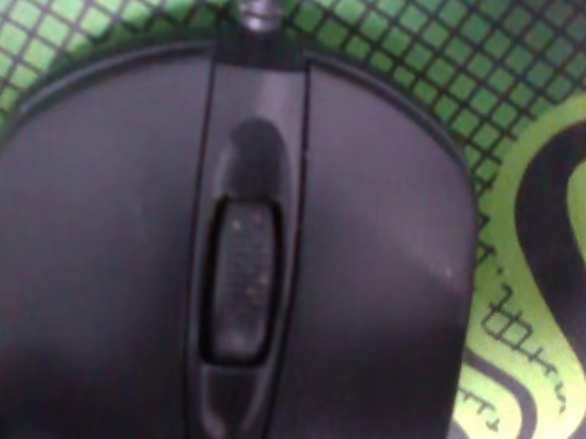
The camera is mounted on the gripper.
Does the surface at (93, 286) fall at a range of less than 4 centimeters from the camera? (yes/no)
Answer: no
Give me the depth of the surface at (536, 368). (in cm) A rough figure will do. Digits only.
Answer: 14
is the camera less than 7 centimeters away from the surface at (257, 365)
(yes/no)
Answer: no
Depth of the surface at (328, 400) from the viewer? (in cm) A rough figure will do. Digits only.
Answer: 10
